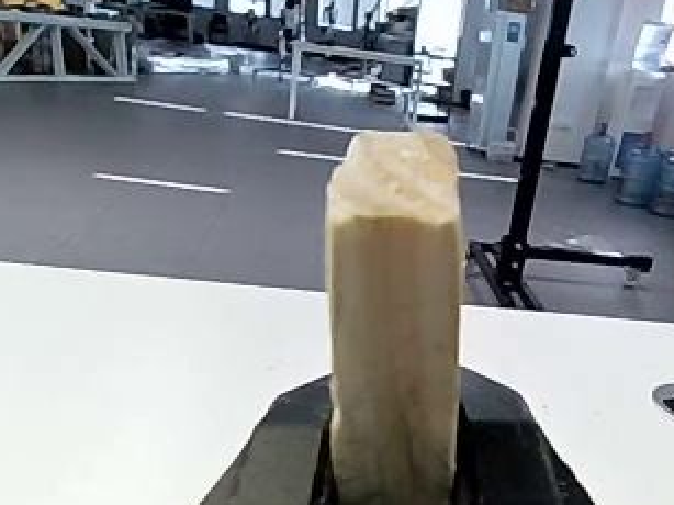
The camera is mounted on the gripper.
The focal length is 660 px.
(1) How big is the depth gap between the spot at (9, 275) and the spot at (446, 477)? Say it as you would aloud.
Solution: Forty centimetres.
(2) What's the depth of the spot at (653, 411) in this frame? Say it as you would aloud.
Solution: Thirty-five centimetres.
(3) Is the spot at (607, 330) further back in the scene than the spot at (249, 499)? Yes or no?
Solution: Yes.
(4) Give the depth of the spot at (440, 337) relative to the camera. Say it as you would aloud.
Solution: Six centimetres.
